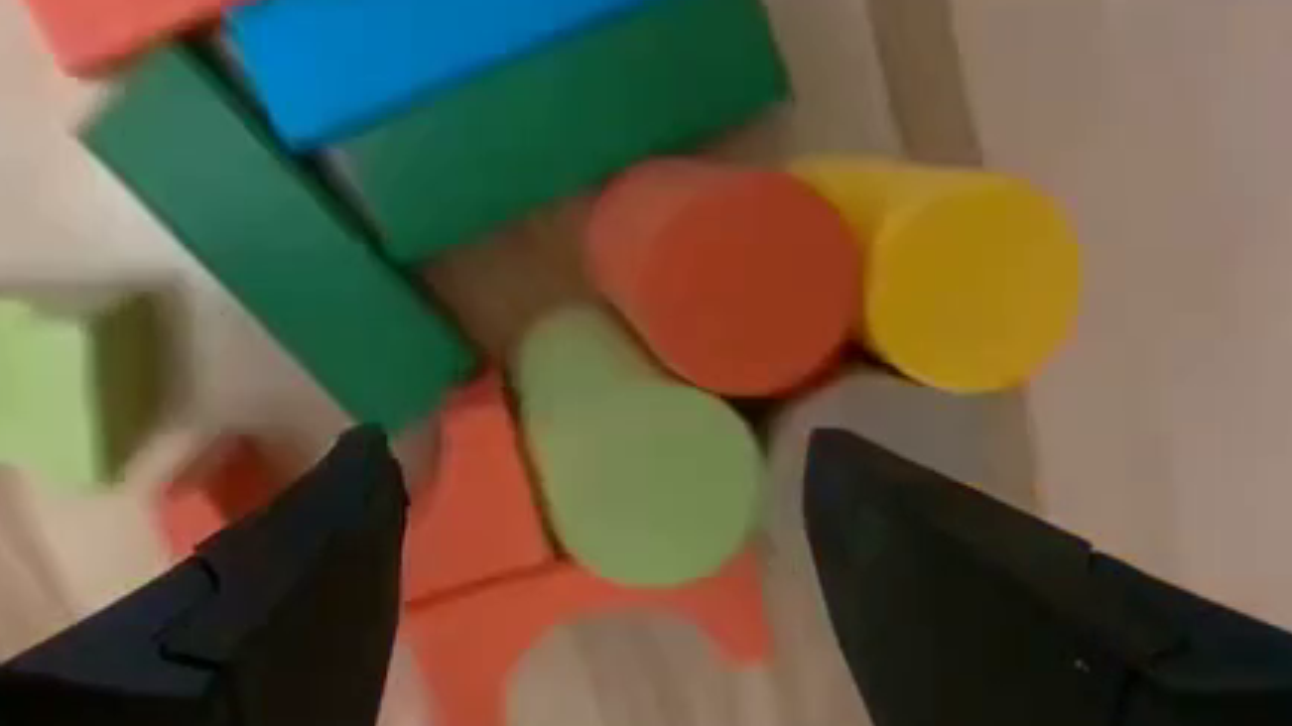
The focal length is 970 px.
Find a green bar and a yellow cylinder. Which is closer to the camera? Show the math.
Green bar: pixel (635, 90), depth: about 16.5 cm
Yellow cylinder: pixel (971, 254), depth: about 12.5 cm
Depths: 12.5 < 16.5
Closer to the camera: yellow cylinder
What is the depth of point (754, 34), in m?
0.165
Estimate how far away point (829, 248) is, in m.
0.125
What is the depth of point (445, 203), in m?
0.166
